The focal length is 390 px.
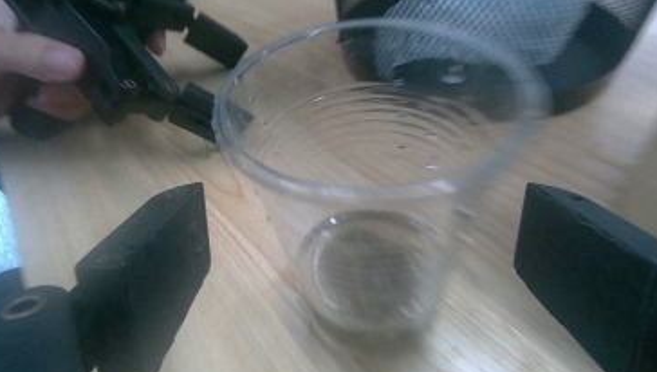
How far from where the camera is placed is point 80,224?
19.0 centimetres

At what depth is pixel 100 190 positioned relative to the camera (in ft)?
0.68

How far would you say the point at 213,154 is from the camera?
0.22 metres

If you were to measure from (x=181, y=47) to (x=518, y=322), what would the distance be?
0.31m

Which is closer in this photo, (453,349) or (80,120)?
(453,349)

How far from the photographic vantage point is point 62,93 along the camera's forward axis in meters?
0.21

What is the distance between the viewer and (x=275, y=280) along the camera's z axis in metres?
0.16

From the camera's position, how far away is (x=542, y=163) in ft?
0.63

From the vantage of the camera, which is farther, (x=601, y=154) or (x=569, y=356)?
(x=601, y=154)

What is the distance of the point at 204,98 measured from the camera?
0.20 m

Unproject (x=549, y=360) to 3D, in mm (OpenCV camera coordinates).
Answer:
(72, 56, 127)

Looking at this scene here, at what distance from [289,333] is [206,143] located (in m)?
0.13

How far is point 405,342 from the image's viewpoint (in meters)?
0.14

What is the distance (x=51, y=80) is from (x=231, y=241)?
0.11m

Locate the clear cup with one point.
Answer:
[379, 201]

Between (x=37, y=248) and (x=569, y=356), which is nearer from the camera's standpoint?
(x=569, y=356)

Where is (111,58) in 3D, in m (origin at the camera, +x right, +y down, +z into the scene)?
(-0.099, -0.058, 0.176)

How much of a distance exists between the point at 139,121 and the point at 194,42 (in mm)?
67
